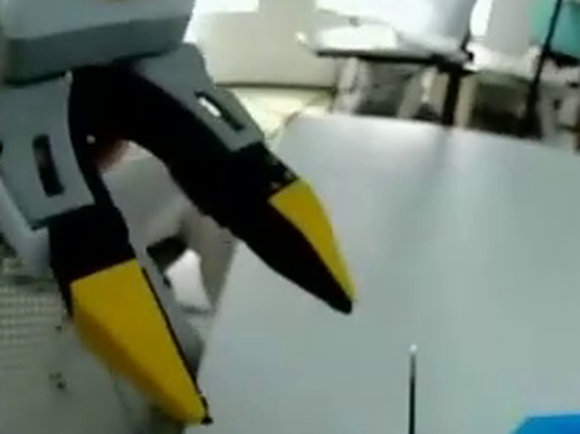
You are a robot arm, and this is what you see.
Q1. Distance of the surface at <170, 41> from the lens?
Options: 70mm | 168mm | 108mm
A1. 168mm

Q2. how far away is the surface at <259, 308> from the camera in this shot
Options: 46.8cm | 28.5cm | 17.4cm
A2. 28.5cm

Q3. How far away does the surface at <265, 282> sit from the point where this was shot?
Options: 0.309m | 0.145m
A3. 0.309m

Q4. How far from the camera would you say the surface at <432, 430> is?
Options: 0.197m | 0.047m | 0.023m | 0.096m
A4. 0.197m

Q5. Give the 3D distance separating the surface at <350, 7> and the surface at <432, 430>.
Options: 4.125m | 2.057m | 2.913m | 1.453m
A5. 4.125m

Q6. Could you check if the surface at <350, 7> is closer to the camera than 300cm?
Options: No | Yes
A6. No

